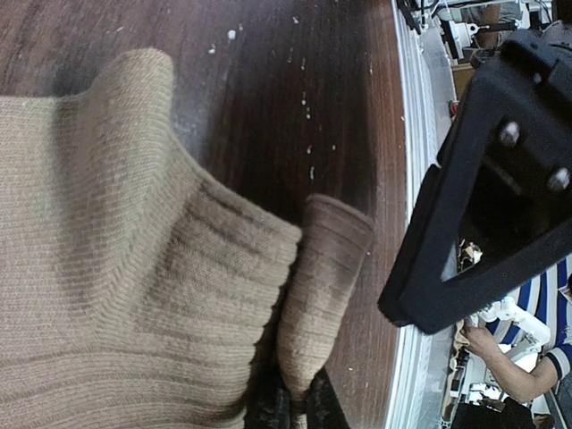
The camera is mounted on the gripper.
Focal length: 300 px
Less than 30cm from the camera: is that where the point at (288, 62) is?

yes

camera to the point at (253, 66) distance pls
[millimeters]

about 92mm

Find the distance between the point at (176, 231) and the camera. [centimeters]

about 6.7cm

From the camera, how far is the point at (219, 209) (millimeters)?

about 74mm

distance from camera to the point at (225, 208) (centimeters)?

about 7.5cm

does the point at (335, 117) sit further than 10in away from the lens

no

